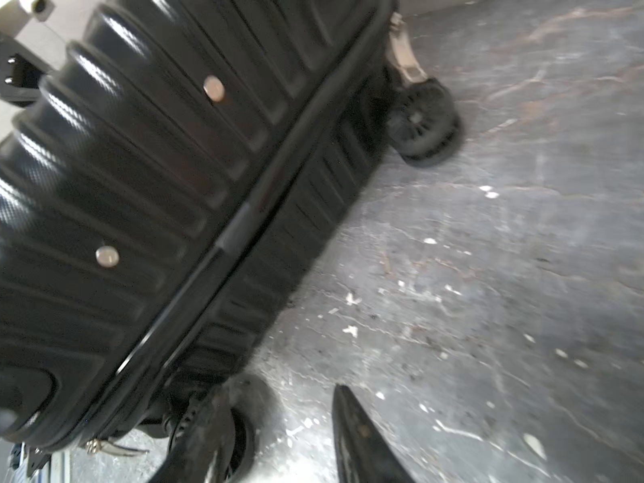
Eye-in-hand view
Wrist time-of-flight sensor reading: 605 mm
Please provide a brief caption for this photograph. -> Black ribbed suitcase on a marbled floor
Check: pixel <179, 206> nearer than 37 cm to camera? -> yes
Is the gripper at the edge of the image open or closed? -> Open
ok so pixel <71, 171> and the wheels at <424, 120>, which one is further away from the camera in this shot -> the wheels at <424, 120>
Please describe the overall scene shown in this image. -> A black, ribbed, hard-shell suitcase with dark wheels stands on a grey floor with pale, marble-like veins and flecks. The view is tilted and slightly blurred, and two dark gripper fingertips are visible at the bottom edge.
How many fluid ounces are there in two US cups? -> There are 16 US fluid ounces in two US cups.
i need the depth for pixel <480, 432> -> 16.3 cm or so.
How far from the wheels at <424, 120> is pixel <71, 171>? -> Estimated: 24.0 cm.
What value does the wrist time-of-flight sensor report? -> 605 mm
